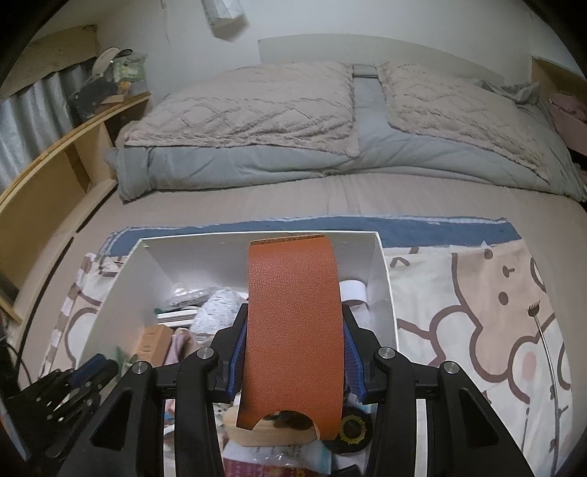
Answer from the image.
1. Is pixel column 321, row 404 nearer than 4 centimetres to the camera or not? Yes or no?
No
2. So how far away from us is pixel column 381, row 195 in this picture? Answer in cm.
47.7
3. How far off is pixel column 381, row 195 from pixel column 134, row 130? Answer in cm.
74.4
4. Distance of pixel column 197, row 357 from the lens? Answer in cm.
7.1
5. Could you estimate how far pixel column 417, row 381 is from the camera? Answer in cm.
6.4
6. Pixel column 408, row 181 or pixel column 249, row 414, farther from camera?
pixel column 408, row 181
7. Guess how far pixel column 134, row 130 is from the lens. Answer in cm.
49.6
